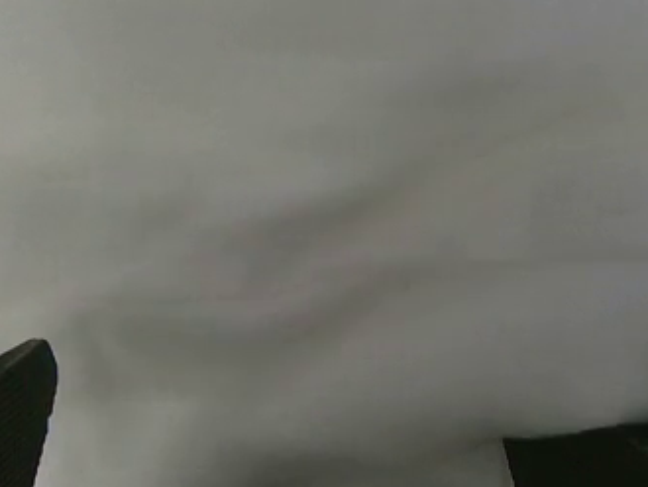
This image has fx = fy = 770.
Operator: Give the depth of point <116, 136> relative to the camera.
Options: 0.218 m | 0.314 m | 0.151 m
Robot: 0.151 m
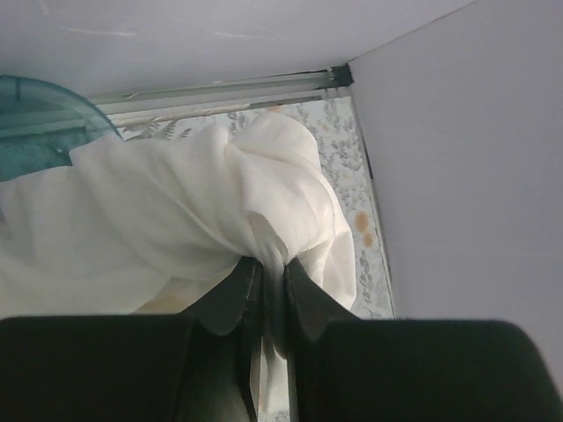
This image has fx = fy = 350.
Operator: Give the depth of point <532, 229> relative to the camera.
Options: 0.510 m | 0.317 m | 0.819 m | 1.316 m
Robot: 0.510 m
